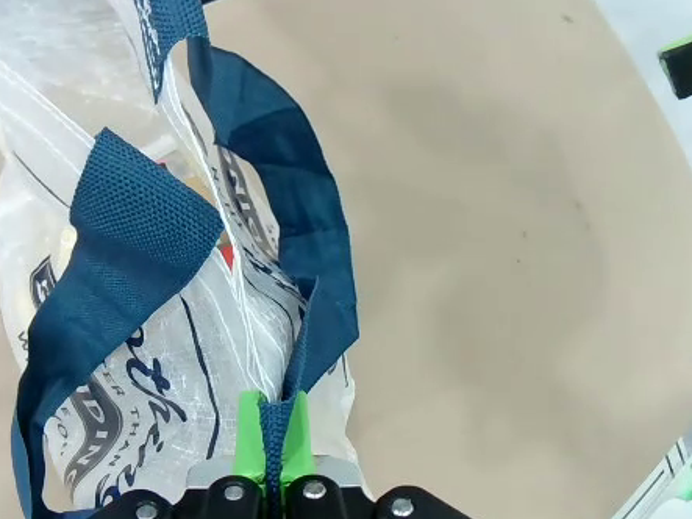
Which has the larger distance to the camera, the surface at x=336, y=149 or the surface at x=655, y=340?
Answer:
The surface at x=655, y=340 sits farther back.
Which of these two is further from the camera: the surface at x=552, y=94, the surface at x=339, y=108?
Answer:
The surface at x=552, y=94 is further away.
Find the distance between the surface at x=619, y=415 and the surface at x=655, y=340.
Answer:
Somewhere around 4.0 inches.
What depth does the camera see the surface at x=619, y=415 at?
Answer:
The surface at x=619, y=415 sits about 21.0 inches away.
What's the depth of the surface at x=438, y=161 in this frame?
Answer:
19.8 inches or so.
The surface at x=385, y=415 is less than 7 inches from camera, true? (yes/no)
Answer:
no
